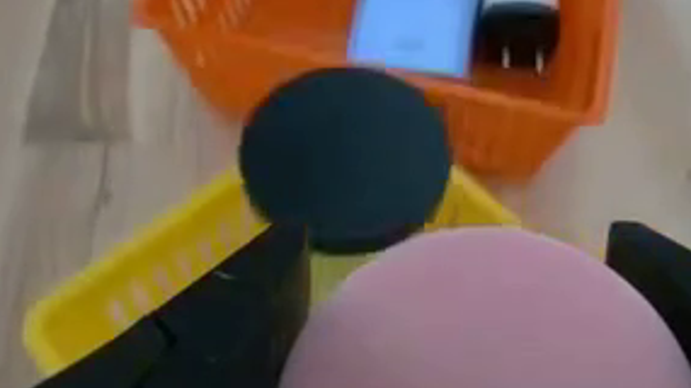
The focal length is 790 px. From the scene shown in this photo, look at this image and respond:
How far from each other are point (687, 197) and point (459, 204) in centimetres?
10.9

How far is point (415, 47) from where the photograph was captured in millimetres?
278

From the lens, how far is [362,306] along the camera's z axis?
82 mm

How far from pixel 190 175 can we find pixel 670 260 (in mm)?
220

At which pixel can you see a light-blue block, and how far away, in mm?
[415,13], 287 mm

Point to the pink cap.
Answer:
[493, 374]

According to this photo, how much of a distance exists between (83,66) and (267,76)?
9.5 centimetres

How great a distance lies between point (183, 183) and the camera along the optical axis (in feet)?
0.942

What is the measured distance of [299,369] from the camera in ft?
0.267

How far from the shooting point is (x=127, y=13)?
0.331 metres

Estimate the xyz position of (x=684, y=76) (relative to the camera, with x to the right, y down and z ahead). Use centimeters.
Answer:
(13.7, -4.7, 30.7)

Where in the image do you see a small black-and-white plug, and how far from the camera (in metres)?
(520, 6), 0.284 metres

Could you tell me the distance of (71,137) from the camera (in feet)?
0.980

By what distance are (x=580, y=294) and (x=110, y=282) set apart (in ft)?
0.508

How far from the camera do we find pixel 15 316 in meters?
0.263

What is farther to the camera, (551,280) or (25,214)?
(25,214)

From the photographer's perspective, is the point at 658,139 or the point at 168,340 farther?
the point at 658,139

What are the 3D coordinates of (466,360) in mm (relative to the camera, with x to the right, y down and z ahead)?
(12, 16, 77)

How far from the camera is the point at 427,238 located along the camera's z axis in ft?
0.283

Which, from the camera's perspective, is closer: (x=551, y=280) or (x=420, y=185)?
(x=551, y=280)
